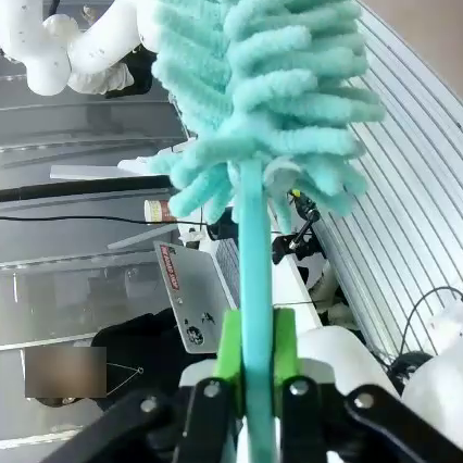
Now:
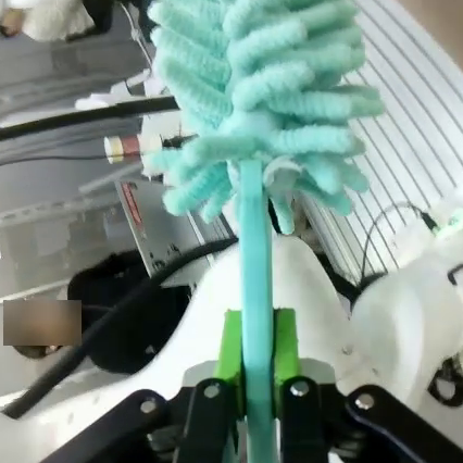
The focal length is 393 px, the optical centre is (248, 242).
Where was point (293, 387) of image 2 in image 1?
on the gripper
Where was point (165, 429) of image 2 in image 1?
on the gripper
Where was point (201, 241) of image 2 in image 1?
hidden
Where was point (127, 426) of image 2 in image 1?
on the gripper
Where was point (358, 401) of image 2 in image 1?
on the gripper
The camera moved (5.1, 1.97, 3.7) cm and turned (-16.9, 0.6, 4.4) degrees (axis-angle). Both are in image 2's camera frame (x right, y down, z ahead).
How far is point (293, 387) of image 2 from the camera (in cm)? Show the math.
Same point in image 1: it moves with the camera, so can't triangulate
Depth ~ 10.5 cm
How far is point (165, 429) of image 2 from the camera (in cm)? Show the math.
Same point in image 1: it moves with the camera, so can't triangulate
Depth ~ 9.5 cm
